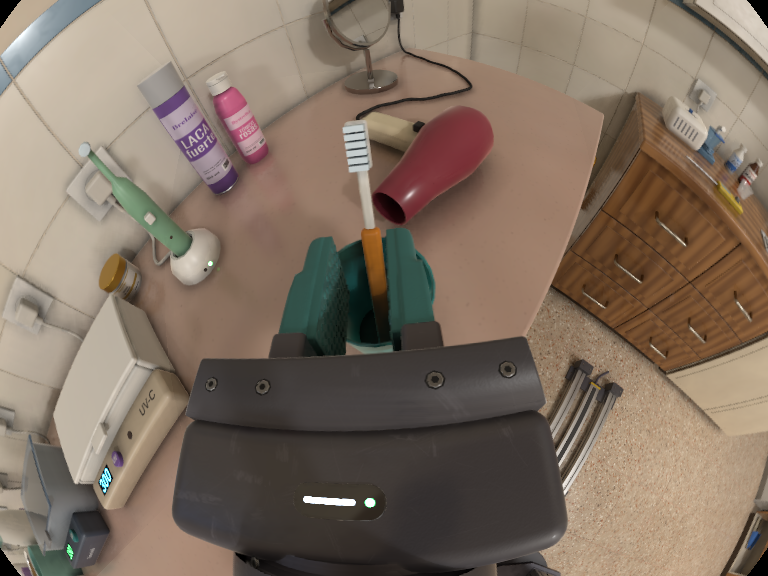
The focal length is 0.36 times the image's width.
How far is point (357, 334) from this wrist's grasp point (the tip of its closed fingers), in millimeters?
126

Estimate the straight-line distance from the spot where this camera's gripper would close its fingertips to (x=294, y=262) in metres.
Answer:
0.19

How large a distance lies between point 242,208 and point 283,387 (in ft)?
1.17

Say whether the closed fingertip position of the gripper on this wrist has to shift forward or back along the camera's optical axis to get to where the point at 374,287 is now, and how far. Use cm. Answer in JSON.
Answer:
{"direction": "forward", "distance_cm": 5.9}

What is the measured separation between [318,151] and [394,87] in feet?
0.76

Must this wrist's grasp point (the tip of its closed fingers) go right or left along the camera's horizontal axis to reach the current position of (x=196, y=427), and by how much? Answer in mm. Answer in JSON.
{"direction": "left", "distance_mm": 41}

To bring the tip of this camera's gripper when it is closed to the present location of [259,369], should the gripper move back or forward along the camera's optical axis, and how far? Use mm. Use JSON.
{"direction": "back", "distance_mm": 63}

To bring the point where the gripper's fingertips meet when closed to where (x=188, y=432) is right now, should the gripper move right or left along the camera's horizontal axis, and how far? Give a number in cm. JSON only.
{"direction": "left", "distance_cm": 4.4}

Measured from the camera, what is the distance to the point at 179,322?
283 mm

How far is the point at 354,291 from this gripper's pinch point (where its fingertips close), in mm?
91

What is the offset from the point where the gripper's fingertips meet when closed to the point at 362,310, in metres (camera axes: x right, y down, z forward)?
(-0.011, 0.031, 0.118)

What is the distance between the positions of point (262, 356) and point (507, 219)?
30.4 centimetres

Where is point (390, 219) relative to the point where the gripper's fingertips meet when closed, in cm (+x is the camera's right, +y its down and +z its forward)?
(1.5, -6.0, 15.2)

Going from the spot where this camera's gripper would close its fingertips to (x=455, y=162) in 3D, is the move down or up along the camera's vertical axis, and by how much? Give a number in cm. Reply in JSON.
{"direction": "up", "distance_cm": 11.7}

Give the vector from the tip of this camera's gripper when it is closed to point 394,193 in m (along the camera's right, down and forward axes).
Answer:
(0.018, -0.074, 0.113)

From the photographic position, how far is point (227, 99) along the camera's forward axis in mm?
278

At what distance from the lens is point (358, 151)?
0.13 m

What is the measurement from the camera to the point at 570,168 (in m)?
0.32

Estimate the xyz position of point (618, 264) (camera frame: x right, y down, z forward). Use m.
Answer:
(0.715, -0.072, 0.640)

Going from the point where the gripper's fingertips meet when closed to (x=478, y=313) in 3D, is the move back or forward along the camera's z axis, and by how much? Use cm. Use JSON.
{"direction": "forward", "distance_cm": 12.2}
